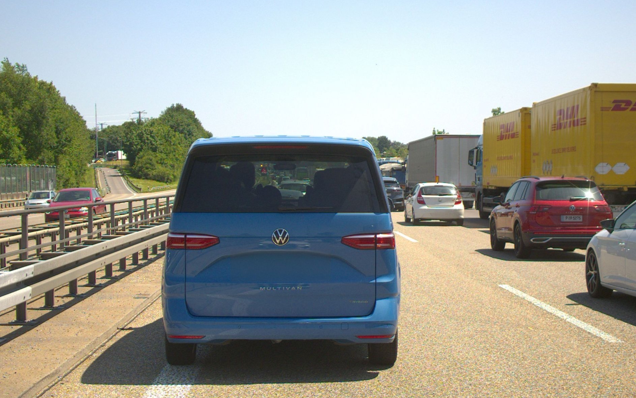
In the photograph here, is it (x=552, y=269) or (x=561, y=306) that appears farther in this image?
(x=552, y=269)

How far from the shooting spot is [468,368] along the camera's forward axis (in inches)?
372

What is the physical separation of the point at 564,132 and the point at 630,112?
412 centimetres

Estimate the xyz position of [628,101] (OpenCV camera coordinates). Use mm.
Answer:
(7984, -2496, 29713)

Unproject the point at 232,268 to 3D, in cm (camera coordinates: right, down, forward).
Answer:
(-65, 53, 881)

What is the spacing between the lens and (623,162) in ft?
97.4

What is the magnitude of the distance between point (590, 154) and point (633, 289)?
1732 centimetres

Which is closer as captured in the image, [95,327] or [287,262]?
[287,262]

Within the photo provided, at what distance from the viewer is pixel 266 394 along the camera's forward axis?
8.35m

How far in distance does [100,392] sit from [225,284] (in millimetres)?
1209

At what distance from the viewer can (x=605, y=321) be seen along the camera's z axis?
41.9ft

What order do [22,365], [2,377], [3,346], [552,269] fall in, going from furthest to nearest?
[552,269]
[3,346]
[22,365]
[2,377]

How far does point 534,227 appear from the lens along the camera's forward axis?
22.4m

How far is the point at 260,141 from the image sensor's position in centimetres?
926

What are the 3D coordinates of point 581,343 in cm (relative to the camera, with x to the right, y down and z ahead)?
(250, 136, 1099)

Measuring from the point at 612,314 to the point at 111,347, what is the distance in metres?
6.03

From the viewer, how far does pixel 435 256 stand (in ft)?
75.4

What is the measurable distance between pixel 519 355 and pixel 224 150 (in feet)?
10.8

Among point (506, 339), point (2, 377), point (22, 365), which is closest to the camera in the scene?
point (2, 377)

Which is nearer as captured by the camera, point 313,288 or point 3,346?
point 313,288

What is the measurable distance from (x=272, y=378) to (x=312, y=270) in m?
0.90

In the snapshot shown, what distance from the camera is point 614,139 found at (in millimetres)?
29690

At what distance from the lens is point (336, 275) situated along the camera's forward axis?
8821 mm
